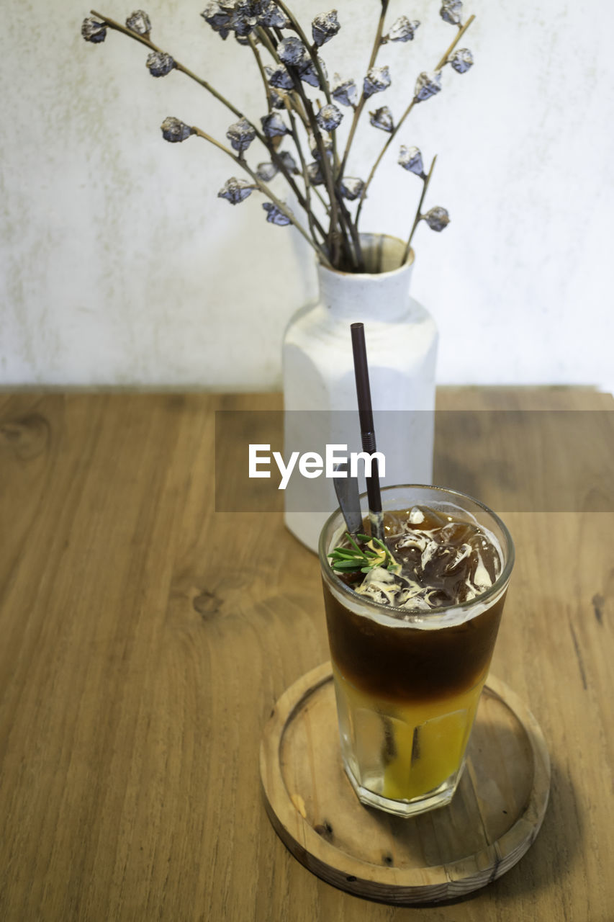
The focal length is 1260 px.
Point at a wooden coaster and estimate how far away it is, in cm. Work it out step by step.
Pixel: (393, 840)
Endpoints: (263, 787), (542, 815)
Size in pixels = sqrt((542 - 263)^2 + (815 - 787)^2) = 280 px
Actual size ≈ 13.8 cm
Distance = focal length * actual size / size in pixels = 1260 * 13.8 / 280 = 62.1 cm
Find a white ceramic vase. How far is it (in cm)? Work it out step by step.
Pixel: (335, 378)
Endpoints: (316, 549), (388, 237)
Size in pixels = sqrt((388 - 316)^2 + (549 - 237)^2) = 320 px
Actual size ≈ 18.8 cm
Distance = focal length * actual size / size in pixels = 1260 * 18.8 / 320 = 74.0 cm
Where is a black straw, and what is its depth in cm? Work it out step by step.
Pixel: (367, 427)
Endpoints: (356, 323), (380, 539)
Size in pixels = sqrt((380 - 356)^2 + (539 - 323)^2) = 217 px
Actual size ≈ 10.3 cm
Distance = focal length * actual size / size in pixels = 1260 * 10.3 / 217 = 59.8 cm
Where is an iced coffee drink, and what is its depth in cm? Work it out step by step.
Pixel: (414, 641)
Endpoints: (394, 812), (427, 489)
Size in pixels = sqrt((427 - 394)^2 + (812 - 489)^2) = 325 px
Actual size ≈ 15.2 cm
Distance = focal length * actual size / size in pixels = 1260 * 15.2 / 325 = 58.9 cm
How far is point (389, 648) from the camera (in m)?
0.563
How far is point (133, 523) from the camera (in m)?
0.820
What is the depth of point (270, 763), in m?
0.639
